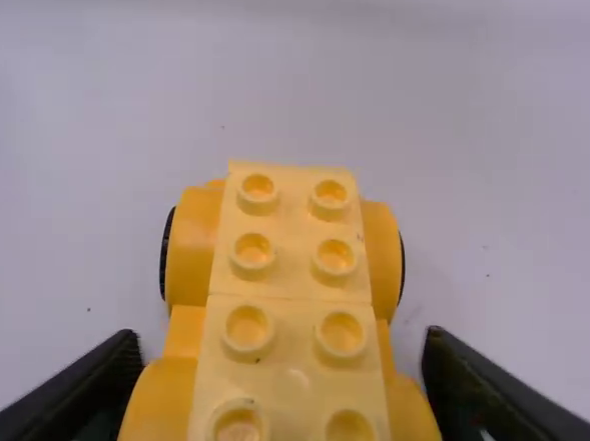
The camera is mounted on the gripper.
Question: What is the separation between the fingertips and the block @ [288, 372]? No need to be exact. Answer in a sentence.
Answer: Right now, the block @ [288, 372] is 32 mm from the gripper tips.

